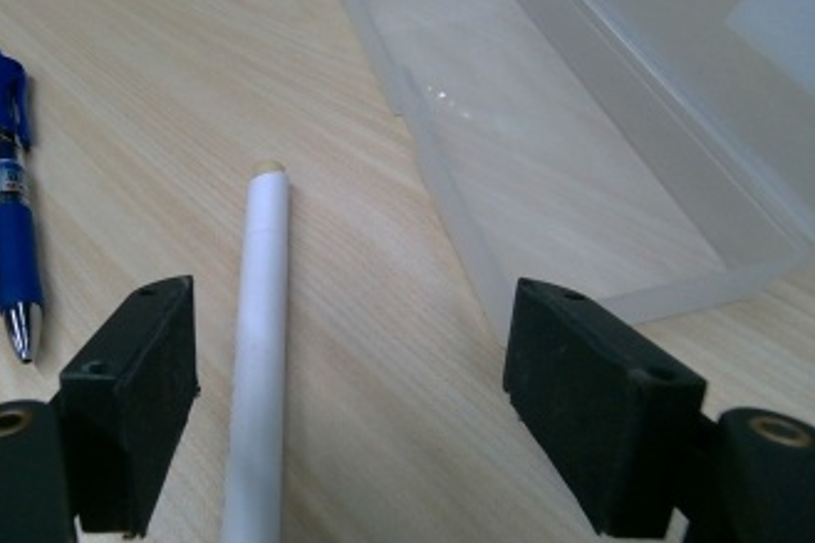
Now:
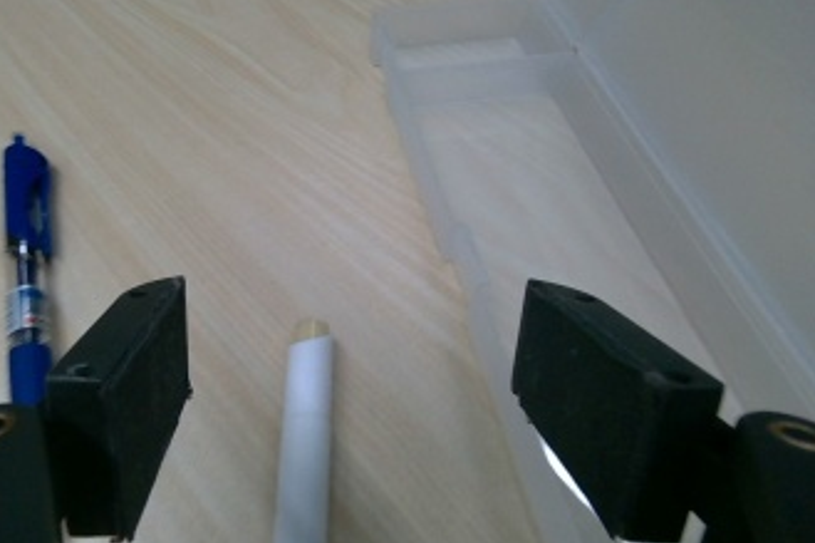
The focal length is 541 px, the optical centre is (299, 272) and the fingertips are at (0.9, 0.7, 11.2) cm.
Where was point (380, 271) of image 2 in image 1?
[334, 127]
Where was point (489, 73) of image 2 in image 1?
out of view
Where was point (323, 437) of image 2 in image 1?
[280, 249]
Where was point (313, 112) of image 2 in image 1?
[270, 11]
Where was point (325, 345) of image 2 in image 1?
[282, 178]
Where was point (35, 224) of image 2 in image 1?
[13, 116]
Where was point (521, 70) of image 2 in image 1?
out of view
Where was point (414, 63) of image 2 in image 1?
out of view
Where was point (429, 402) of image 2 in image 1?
[382, 225]
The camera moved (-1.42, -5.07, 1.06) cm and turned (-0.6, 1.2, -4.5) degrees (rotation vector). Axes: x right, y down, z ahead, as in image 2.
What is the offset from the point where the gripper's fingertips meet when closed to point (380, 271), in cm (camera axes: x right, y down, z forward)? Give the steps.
Same point in image 1: (334, 127)
Lens distortion: small
Without the rotation = (334, 127) rotated by (0.6, -1.2, 4.5) degrees = (334, 124)
Parallax in y = 124 - 271 = -147 px
Pixels from centre = 124 - 272 = -148 px
Depth = (focal length * move down - pixels from centre * move ahead) / parallax = (541 * (-5.07) - (-148) * 1.06) / (-147) = (-2742.87 - (-156.88)) / (-147) = -2585.99 / (-147) = 17.6 cm
Right of the camera = (x - centre x) * depth / focal length = (380 - 299) * 17.6 / 541 = 2.6 cm
Down from the camera = (y - centre y) * depth / focal length = (271 - 272) * 17.6 / 541 = 0.0 cm
Offset = (right, down, depth) - fingertips = (2.6, 0.0, 17.6) - (0.9, 0.7, 11.2) = (1.7, -0.7, 6.4) cm
Between the fingers? no
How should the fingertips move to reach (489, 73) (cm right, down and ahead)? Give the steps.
Same point in image 1: out of view, so can't triangulate
Depth ~ 21.2 cm
Right of the camera = (x - centre x) * depth / focal length = (489 - 299) * 21.2 / 541 = 7.4 cm
Down from the camera = (y - centre y) * depth / focal length = (73 - 272) * 21.2 / 541 = -7.8 cm
Offset = (right, down, depth) - fingertips = (7.4, -7.8, 21.2) - (0.9, 0.7, 11.2) = (6.5, -8.5, 10.0) cm
Between the fingers? no
